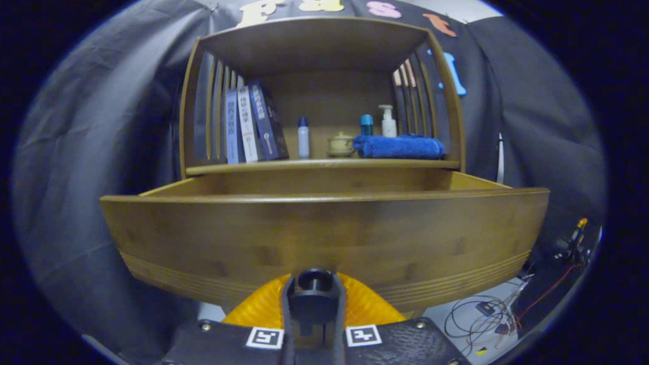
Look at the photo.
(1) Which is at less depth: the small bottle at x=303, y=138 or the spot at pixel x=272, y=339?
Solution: The spot at pixel x=272, y=339
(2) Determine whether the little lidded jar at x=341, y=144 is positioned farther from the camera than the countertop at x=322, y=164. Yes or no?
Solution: Yes
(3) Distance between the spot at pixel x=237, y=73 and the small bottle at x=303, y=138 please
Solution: 366 millimeters
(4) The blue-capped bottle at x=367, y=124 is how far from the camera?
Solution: 572 millimeters
